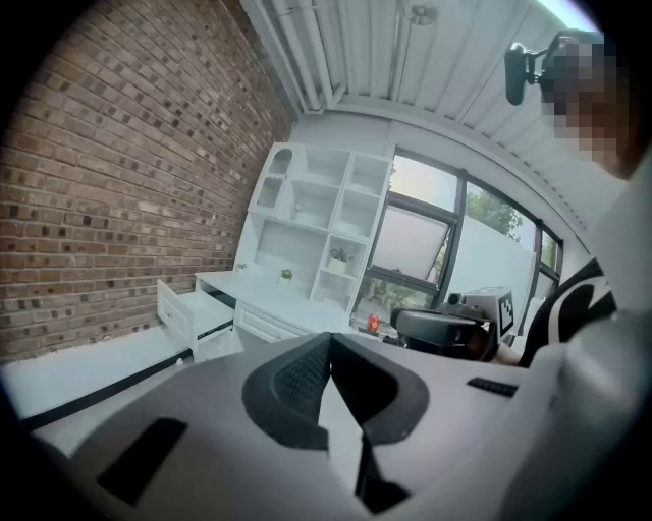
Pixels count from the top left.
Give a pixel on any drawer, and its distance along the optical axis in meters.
(195,316), 0.50 metres
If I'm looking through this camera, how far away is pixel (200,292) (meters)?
0.84 metres
